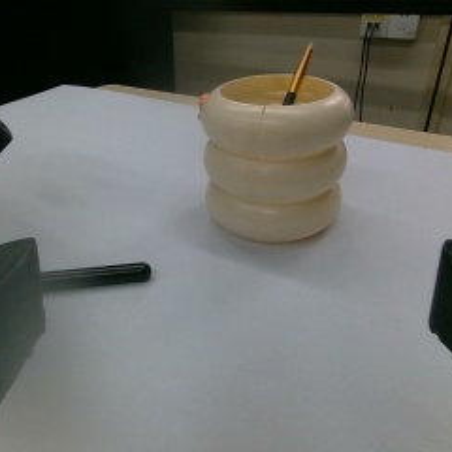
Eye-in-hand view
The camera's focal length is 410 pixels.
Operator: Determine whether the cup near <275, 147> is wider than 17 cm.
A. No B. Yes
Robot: A
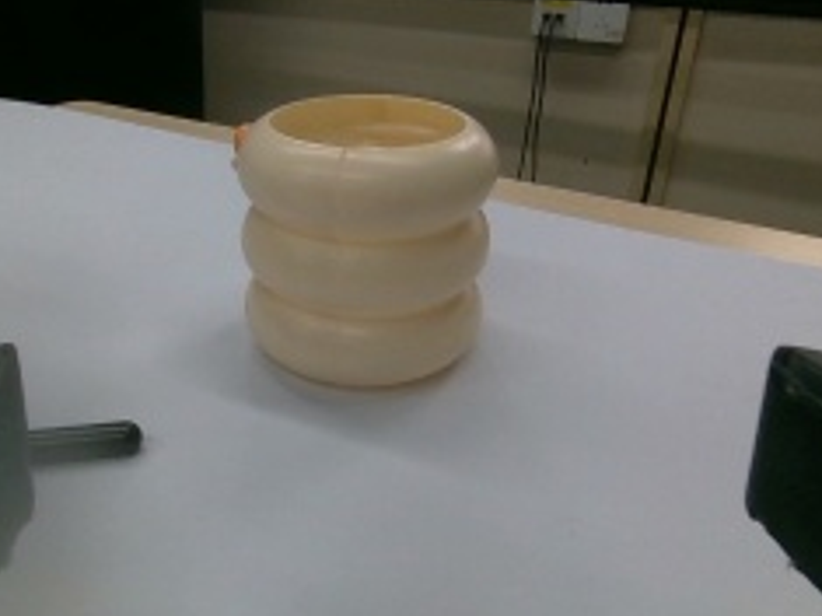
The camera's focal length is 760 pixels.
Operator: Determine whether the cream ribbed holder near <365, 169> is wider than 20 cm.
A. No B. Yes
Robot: A
